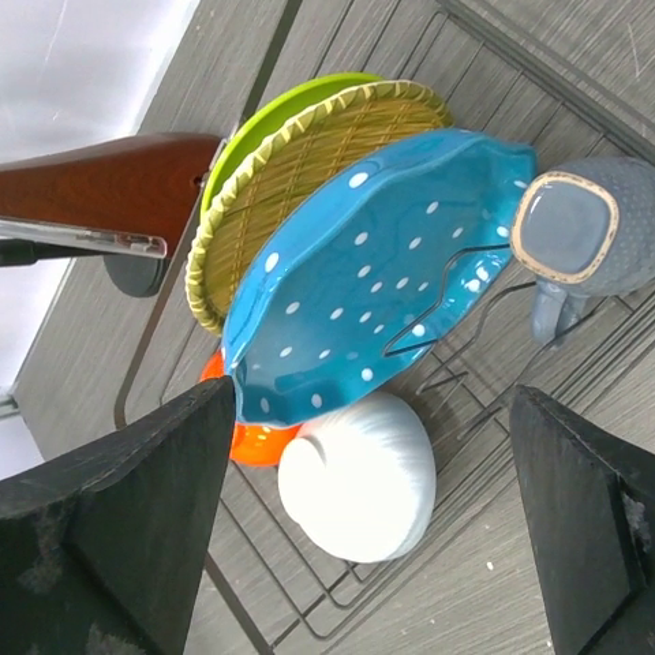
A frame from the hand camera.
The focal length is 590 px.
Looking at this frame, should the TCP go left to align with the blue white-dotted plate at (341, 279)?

yes

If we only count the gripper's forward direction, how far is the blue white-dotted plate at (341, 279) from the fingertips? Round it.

About 12 cm, forward only.

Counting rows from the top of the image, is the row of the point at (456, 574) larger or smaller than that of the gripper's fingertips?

The row number is larger for the point at (456, 574).

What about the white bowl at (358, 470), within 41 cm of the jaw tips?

yes

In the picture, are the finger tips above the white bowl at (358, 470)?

Yes.

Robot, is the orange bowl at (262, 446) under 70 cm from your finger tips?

yes

